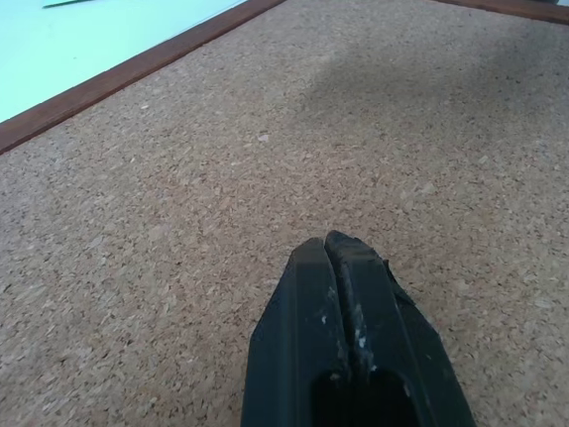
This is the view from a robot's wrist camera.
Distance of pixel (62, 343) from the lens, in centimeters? 9.7
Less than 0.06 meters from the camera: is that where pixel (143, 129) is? no
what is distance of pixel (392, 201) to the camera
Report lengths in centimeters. 11.9
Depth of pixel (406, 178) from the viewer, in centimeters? 12.5
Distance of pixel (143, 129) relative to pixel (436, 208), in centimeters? 11.4
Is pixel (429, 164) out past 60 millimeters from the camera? yes
